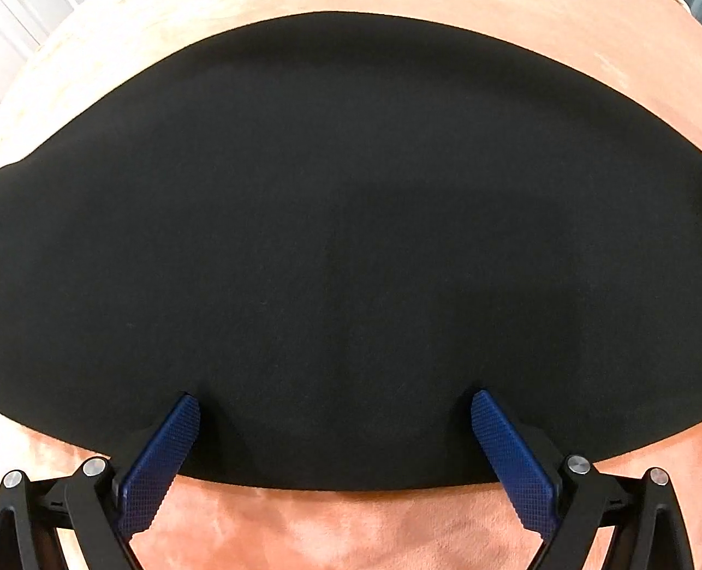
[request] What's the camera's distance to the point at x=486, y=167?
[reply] About 13.2 cm.
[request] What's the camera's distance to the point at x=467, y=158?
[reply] About 13.4 cm.
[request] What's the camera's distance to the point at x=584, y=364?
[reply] About 10.9 cm.
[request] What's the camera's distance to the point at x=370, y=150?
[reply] About 13.6 cm.
